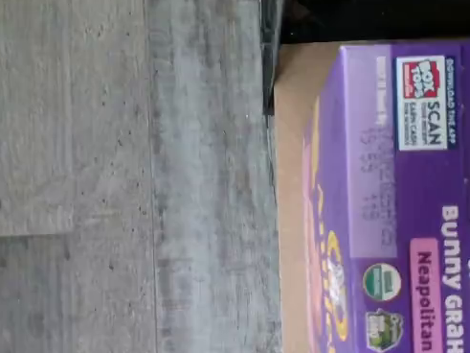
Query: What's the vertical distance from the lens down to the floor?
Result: It's 425 millimeters up.
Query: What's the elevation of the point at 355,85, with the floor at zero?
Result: It's 273 millimeters up.
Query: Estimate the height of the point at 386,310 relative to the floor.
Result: It's 274 millimeters up.
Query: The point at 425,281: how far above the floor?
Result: It's 275 millimeters up.
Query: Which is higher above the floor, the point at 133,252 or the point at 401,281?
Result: It's the point at 401,281.
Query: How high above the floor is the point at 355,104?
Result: It's 273 millimeters up.
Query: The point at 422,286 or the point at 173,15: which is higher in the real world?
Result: The point at 422,286 is higher.
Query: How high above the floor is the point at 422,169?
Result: It's 275 millimeters up.
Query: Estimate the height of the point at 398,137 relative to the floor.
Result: Its height is 275 millimeters.
